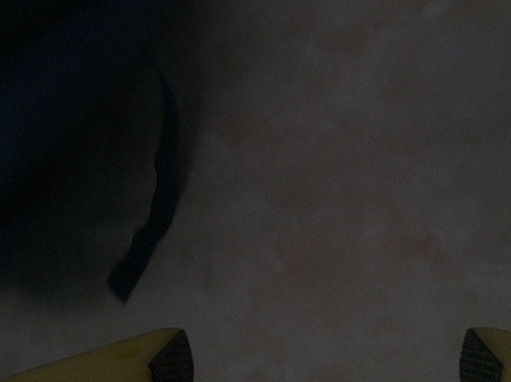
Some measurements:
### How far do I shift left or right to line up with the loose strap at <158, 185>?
I'd say 11.7 centimetres left.

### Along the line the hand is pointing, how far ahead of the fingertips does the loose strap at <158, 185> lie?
Around 22.1 centimetres forward.

